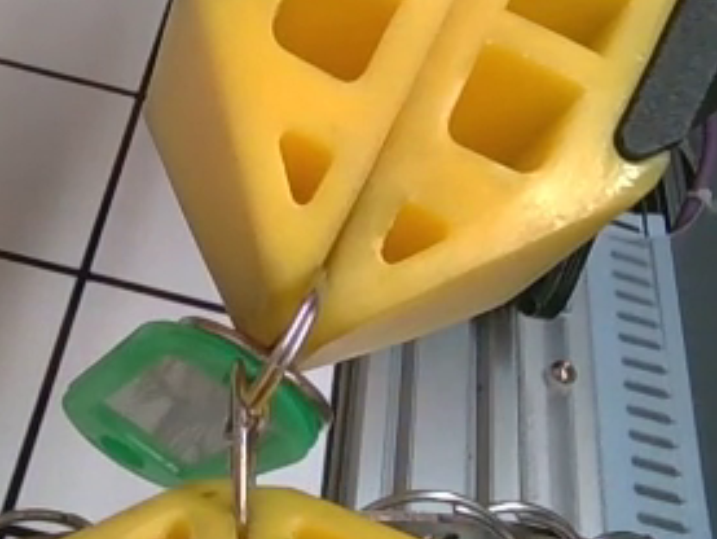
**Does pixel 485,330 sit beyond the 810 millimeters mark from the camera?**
No

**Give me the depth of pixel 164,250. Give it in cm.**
About 39.3 centimeters

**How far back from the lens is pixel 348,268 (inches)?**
About 3.7 inches

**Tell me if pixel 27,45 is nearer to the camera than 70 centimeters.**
Yes

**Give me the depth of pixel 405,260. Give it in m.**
About 0.096 meters

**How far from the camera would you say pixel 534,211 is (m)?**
About 0.098 meters

